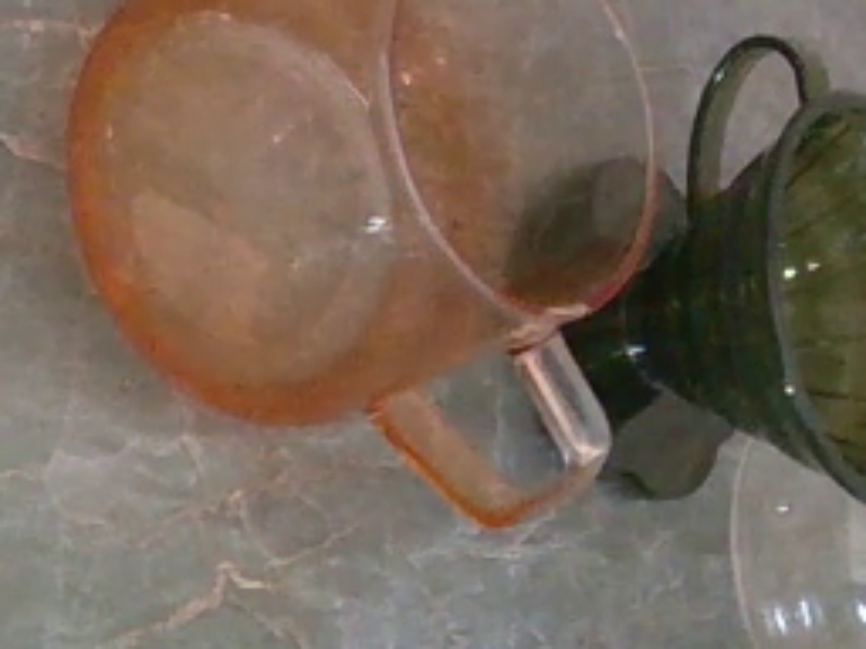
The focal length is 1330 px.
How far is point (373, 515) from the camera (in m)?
0.310
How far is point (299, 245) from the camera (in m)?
0.306
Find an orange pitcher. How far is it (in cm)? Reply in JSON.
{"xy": [383, 150], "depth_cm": 22.2}
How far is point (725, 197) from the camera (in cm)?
33.4
